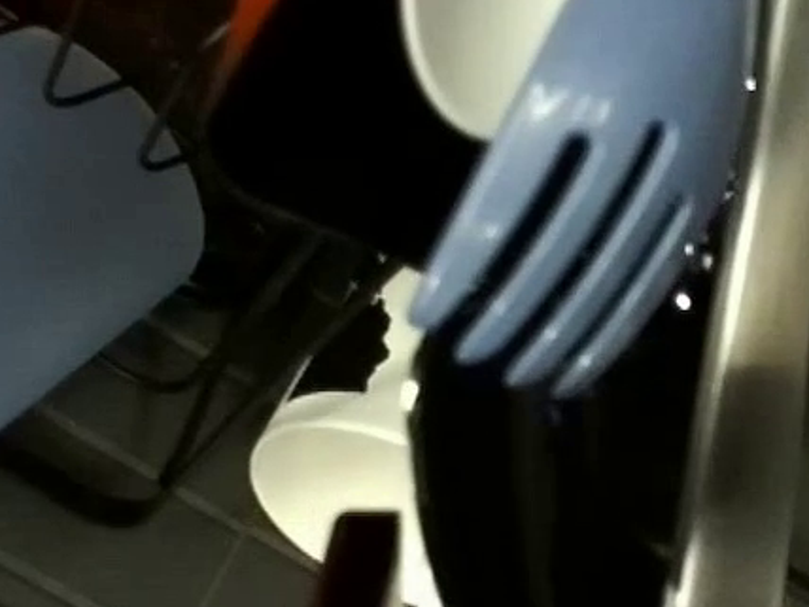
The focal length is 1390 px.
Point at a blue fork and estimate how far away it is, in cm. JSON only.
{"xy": [600, 182], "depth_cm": 14.5}
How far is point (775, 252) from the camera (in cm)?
16.0
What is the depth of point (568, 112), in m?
0.144
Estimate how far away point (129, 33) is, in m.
0.354
